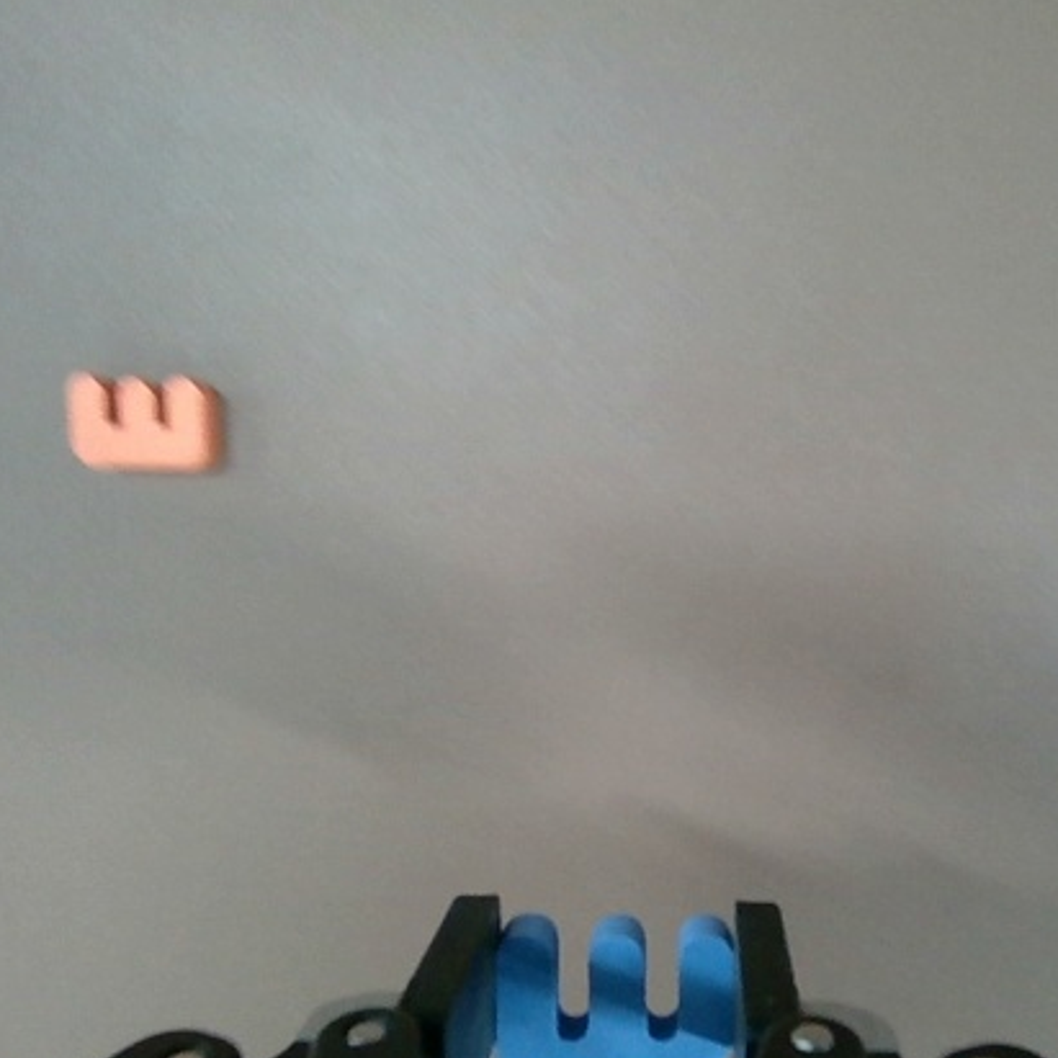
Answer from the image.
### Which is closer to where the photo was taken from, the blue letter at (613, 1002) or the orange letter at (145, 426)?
blue letter

